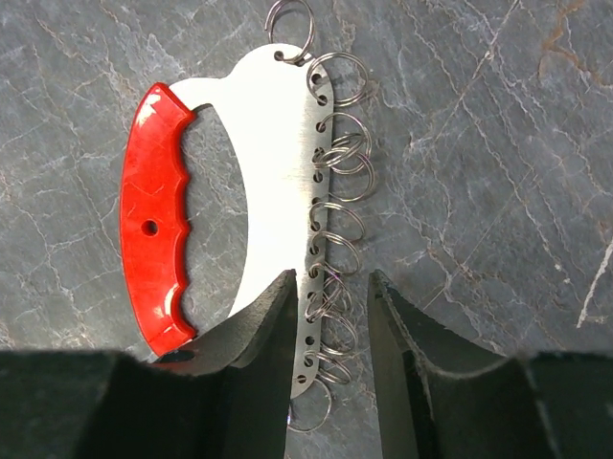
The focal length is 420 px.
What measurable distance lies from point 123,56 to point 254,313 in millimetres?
133

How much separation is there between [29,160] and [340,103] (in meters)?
0.138

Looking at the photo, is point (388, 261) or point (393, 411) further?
point (388, 261)

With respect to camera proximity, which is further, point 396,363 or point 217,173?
point 217,173

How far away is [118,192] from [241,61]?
0.255 ft

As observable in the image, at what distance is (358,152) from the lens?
0.546ft

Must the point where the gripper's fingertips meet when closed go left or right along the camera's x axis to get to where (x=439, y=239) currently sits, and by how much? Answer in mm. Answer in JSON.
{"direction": "right", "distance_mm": 46}

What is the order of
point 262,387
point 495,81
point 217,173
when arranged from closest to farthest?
point 262,387 → point 495,81 → point 217,173

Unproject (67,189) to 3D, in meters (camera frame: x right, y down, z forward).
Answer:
(-0.104, -0.017, 0.188)

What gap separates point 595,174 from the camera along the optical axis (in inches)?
6.08

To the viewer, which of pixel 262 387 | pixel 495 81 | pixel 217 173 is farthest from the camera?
pixel 217 173

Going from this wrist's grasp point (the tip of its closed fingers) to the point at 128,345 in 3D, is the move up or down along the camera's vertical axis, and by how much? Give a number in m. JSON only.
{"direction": "down", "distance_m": 0.036}

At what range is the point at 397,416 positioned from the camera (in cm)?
7.9

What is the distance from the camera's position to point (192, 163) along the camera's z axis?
0.178m

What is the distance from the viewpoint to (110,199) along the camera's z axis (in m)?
0.186

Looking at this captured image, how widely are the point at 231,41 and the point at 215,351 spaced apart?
0.438ft

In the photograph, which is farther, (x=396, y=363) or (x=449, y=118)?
(x=449, y=118)

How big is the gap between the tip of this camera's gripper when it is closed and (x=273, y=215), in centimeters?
4.1

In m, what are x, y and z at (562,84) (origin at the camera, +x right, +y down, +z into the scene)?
(0.098, -0.056, 0.151)

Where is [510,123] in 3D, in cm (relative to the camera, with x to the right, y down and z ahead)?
(8.0, -4.1, 15.6)

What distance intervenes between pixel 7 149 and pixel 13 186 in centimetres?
1.6

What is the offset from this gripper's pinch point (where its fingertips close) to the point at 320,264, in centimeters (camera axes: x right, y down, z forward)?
(-0.3, -0.3, 2.5)

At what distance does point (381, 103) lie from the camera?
163mm

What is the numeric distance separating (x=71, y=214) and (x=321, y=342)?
12.4cm

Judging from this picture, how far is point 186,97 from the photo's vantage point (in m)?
0.172

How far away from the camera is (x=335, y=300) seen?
0.584 ft

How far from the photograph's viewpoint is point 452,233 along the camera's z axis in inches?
6.54
